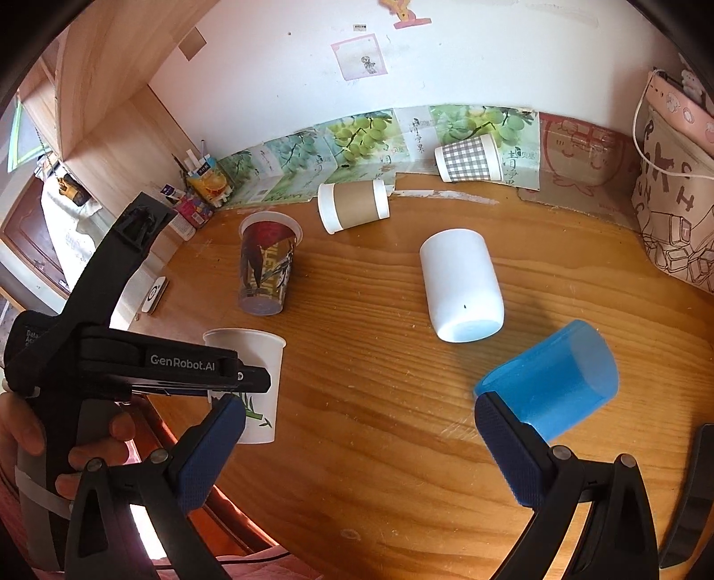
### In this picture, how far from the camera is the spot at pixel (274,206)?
48.5cm.

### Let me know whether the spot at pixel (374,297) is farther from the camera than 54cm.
No.

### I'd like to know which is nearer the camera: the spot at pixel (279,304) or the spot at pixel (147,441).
The spot at pixel (279,304).

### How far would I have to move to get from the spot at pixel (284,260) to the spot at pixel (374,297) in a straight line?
12.0cm.

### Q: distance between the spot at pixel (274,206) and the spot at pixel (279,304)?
27.4cm.

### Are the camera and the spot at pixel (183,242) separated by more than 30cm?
Yes.

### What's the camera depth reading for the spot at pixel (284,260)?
32.1cm.

